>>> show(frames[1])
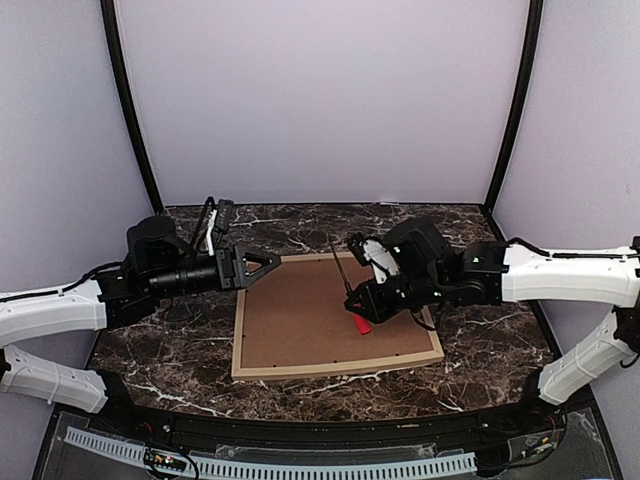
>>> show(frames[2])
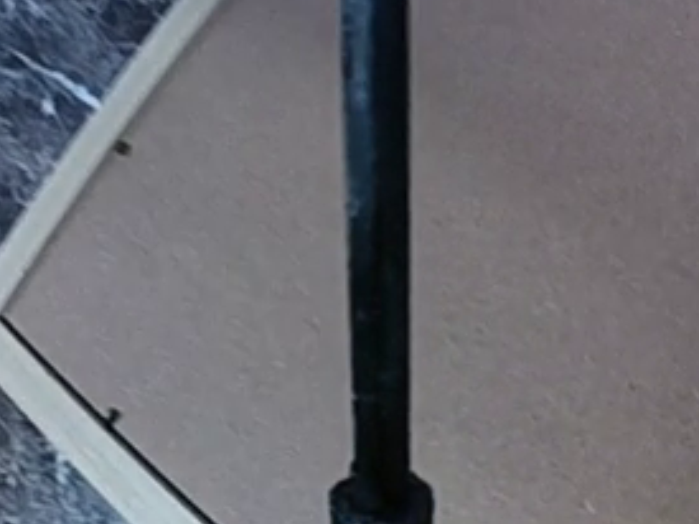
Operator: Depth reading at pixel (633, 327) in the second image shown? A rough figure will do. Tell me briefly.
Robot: Pixel (633, 327) in the second image shown sits about 24 centimeters away.
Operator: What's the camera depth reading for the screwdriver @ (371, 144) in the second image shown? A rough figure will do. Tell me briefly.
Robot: About 6 centimeters from the camera.
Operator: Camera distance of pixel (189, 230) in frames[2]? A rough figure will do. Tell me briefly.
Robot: It's roughly 30 centimeters from the lens.
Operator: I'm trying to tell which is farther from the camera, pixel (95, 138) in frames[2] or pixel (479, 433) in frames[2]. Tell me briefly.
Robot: Farther: pixel (95, 138) in frames[2]
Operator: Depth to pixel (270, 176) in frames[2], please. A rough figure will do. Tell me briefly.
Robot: Roughly 30 centimeters from the viewpoint.
